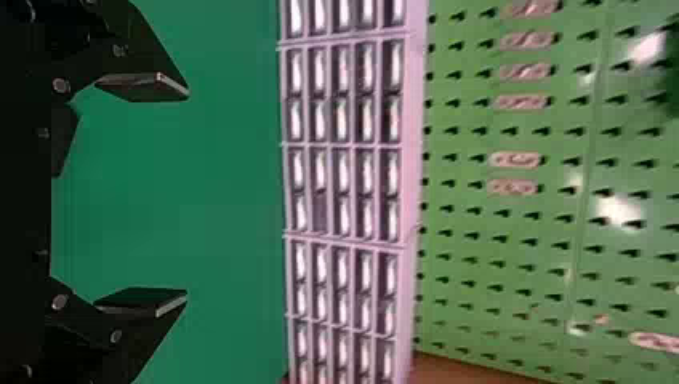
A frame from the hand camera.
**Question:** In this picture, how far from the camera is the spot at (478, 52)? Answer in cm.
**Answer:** About 60.3 cm

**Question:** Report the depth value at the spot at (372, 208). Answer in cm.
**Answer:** About 56.8 cm

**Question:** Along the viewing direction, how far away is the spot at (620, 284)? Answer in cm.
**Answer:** About 57.9 cm

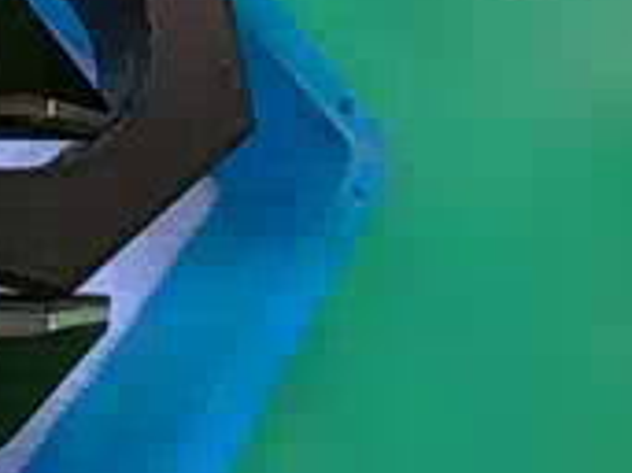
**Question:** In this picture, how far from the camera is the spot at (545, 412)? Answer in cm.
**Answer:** About 54.9 cm

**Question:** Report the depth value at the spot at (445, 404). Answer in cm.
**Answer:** About 48.9 cm

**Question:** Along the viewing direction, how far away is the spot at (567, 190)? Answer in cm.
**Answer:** About 60.7 cm

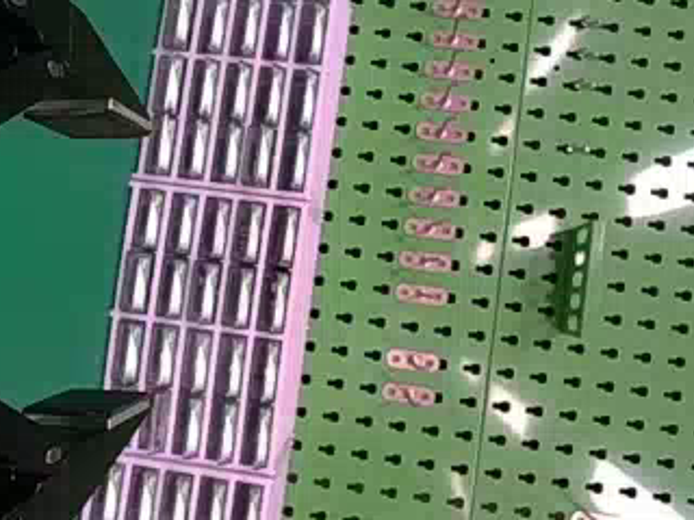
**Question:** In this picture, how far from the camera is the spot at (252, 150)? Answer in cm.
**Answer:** About 57.3 cm

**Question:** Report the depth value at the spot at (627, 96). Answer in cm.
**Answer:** About 70.2 cm

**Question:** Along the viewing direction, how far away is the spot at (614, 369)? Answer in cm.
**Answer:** About 67.7 cm

